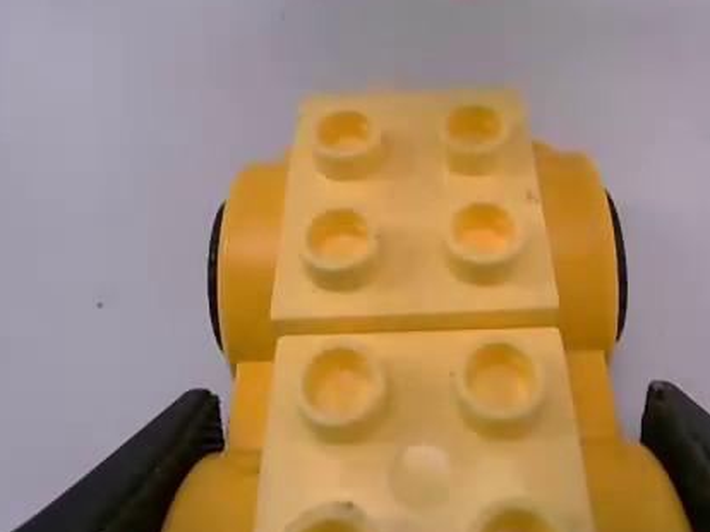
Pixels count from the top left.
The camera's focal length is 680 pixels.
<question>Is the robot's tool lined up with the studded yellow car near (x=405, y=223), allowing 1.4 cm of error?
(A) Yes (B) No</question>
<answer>B</answer>
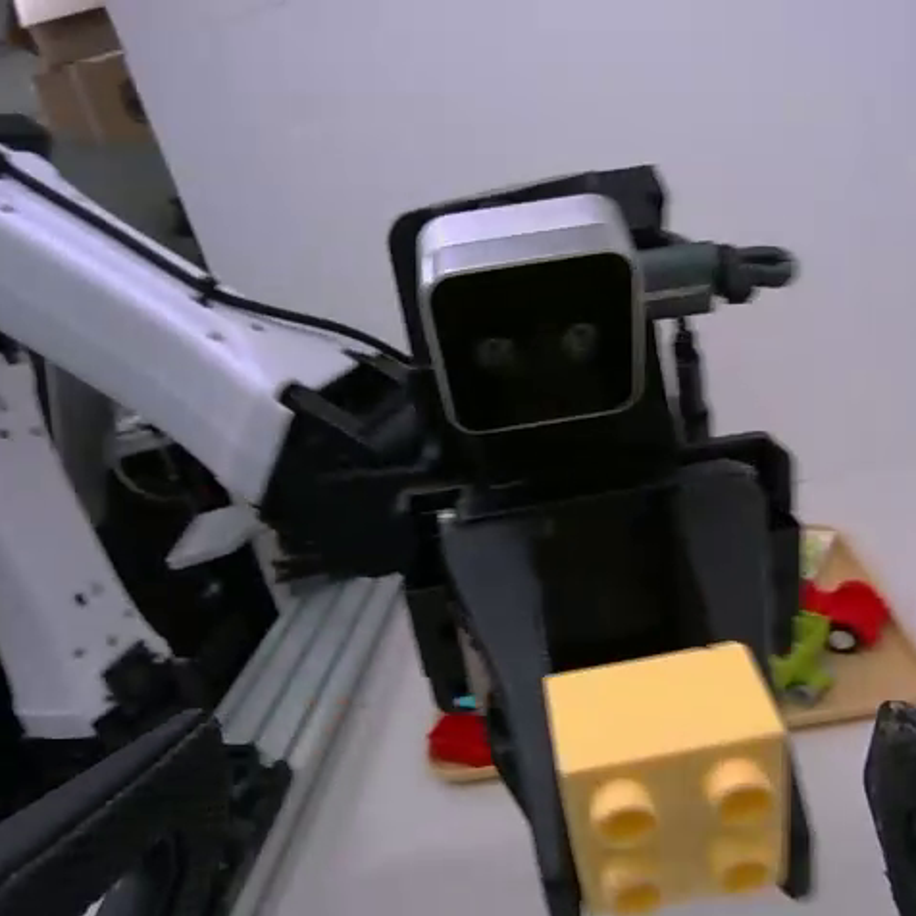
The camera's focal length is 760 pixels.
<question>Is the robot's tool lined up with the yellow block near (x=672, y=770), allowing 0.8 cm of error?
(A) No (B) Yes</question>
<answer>A</answer>
